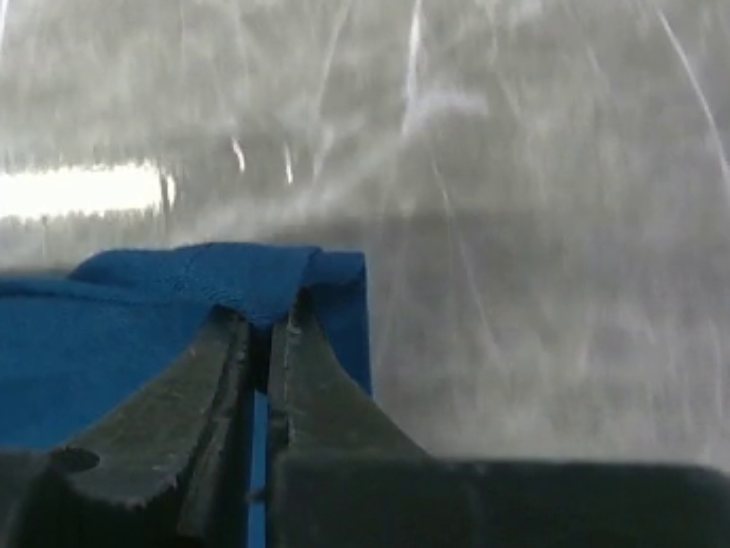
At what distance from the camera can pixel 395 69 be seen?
0.744ft

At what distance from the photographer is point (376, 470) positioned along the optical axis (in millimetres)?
34

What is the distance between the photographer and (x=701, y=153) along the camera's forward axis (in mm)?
230

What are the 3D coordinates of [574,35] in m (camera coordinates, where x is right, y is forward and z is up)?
(0.056, 0.226, 0.065)

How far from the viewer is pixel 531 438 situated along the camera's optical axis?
23.8 cm

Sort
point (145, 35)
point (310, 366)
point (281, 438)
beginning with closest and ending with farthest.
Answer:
1. point (281, 438)
2. point (310, 366)
3. point (145, 35)

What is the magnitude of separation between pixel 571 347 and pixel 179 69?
133mm

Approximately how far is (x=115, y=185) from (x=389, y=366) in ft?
0.301

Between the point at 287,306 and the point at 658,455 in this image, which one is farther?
the point at 658,455

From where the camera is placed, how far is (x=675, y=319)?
9.23 inches

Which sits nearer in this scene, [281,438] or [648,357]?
[281,438]

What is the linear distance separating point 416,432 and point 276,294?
0.352ft

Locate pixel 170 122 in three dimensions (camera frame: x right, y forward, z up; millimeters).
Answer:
(-54, 228, 42)

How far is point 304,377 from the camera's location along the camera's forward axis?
101 millimetres

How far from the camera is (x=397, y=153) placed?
0.229 meters

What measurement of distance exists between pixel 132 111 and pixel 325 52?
0.186 ft

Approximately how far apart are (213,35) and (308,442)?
16.9 cm

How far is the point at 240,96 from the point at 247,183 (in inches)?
0.96

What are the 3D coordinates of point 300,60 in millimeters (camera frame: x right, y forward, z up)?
(-18, 226, 59)

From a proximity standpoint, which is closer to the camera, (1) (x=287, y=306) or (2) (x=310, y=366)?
(2) (x=310, y=366)

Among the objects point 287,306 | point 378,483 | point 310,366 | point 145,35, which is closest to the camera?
point 378,483

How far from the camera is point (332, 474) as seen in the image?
0.034m

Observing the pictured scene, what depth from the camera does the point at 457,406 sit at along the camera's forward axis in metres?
0.237
